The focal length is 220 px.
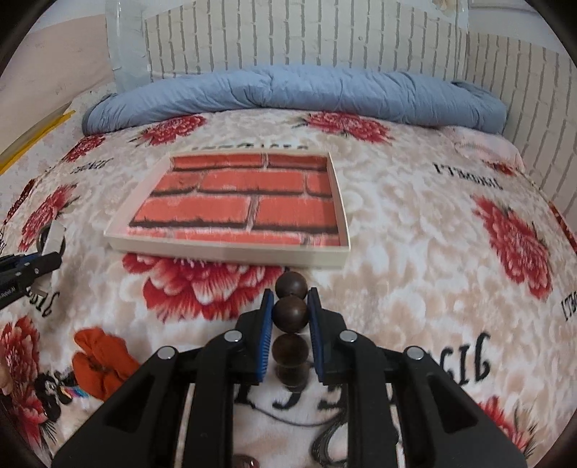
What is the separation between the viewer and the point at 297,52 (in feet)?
2.732

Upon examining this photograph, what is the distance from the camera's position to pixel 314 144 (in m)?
0.473

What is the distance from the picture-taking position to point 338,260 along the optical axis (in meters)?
0.241

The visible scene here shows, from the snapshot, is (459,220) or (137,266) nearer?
(137,266)

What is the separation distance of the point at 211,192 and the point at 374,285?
0.283m

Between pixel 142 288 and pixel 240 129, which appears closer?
pixel 142 288

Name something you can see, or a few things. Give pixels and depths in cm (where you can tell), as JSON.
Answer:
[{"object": "dark brown bead bracelet", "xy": [291, 315]}, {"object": "tray", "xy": [231, 250], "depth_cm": 23.6}, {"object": "orange fabric flower", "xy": [101, 360]}, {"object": "watch", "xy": [54, 238]}]

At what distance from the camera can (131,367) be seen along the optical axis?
0.134 metres

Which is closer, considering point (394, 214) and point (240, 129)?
point (394, 214)

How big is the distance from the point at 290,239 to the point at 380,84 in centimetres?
72.6

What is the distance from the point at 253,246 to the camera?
9.14 inches

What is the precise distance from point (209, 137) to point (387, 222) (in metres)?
0.481

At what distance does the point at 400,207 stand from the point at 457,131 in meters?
0.592

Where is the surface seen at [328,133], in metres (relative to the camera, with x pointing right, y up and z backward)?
(0.100, 0.263, -0.517)

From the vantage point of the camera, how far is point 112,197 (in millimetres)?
347

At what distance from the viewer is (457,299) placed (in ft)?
0.683

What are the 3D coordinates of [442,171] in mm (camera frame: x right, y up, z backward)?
(367, 155, -424)

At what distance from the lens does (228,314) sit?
0.695 ft
